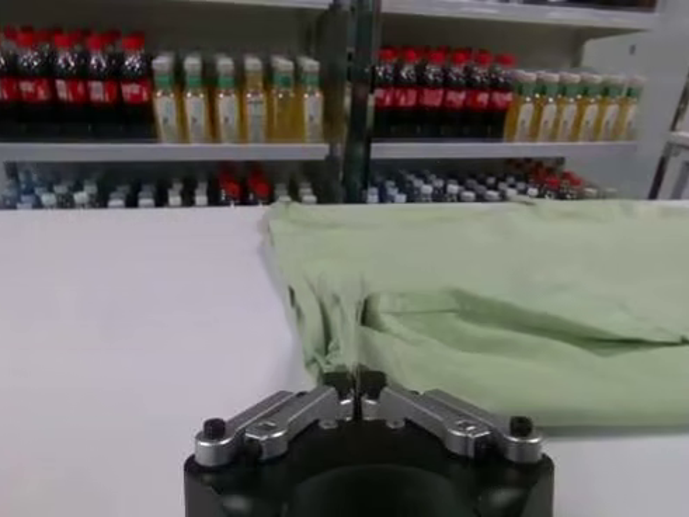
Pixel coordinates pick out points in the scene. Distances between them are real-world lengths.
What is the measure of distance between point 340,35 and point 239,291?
920 mm

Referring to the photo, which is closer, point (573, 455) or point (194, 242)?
point (573, 455)

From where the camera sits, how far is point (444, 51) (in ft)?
4.242

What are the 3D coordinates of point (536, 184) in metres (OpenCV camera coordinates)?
(0.605, -0.232, 1.487)

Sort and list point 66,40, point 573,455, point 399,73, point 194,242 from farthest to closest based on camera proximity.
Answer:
point 399,73
point 66,40
point 194,242
point 573,455

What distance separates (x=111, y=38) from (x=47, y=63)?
163 mm

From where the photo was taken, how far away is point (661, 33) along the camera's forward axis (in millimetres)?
1380

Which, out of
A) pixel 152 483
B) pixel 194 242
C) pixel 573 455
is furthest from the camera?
pixel 194 242

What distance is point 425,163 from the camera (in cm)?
155.8

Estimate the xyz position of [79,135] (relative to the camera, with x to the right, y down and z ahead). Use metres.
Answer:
(-0.635, -0.293, 1.078)

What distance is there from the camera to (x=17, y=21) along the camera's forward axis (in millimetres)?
1202

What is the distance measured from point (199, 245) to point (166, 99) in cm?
81.8

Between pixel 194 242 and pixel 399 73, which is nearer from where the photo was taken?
pixel 194 242

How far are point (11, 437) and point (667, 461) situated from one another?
0.316m

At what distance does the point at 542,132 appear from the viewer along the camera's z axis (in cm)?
137.8

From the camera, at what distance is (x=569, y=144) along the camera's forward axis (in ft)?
4.551

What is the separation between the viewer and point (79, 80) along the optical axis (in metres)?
1.030

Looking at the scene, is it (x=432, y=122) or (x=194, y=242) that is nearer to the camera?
(x=194, y=242)

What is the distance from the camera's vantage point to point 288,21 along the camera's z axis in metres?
1.356

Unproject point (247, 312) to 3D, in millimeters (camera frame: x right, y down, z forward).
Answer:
(-69, 38, 327)

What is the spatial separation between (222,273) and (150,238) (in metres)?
0.102

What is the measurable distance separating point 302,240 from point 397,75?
93.6cm

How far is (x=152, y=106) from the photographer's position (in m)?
1.096
